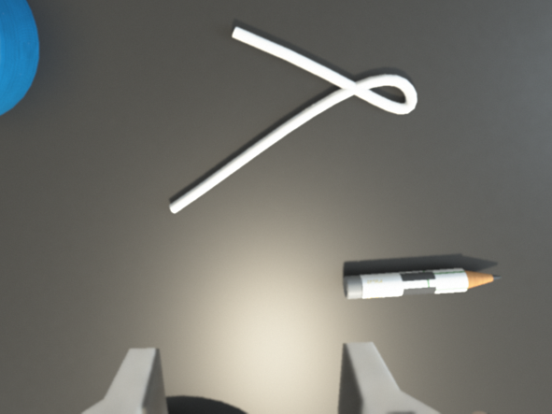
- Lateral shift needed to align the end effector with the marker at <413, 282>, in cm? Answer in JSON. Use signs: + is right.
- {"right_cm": 12.4}
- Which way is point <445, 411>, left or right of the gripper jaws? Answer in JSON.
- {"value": "right"}
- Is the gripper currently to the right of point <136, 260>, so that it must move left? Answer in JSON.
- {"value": true}
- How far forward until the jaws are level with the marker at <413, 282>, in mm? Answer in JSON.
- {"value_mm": 192}
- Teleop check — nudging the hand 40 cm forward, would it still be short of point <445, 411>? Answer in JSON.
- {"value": false}
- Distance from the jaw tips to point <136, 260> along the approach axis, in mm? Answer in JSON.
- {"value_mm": 210}
